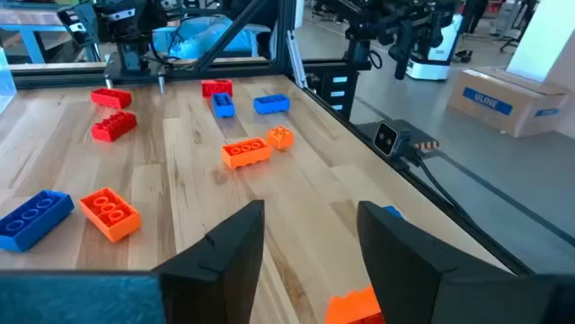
Of left or right, which half of the picture contains the orange block located at (110, 212)?
Left

Swinging the camera right or left would put the orange block located at (110, 212) closer to the centre of view. Which is it?
Left

